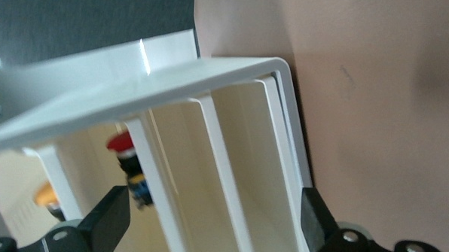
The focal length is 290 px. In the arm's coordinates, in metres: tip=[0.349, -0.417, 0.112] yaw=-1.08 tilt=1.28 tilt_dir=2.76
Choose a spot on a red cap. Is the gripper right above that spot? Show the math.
Red cap: at (121, 142)
Going straight down, the gripper lands at: (382, 137)
Offset right in the image ≈ -0.125 m
Offset up in the image ≈ -0.067 m
Image right, in the arm's axes = (cos(yaw), sin(yaw)) = (cos(-1.08), sin(-1.08)) = (0.471, -0.882)
Image up, in the arm's axes = (-sin(yaw), cos(yaw)) = (0.882, 0.471)
Move = offset right × image right + offset up × image up = -0.125 × (0.471, -0.882) + (-0.067) × (0.882, 0.471) = (-0.118, 0.079) m
New position = tip + move = (0.349, -0.417) + (-0.118, 0.079) = (0.231, -0.338) m
Length of the move = √((-0.118)² + 0.079²) = 0.142 m
Lined up (within 0.02 m)? 0.142 ≥ 0.02, so no
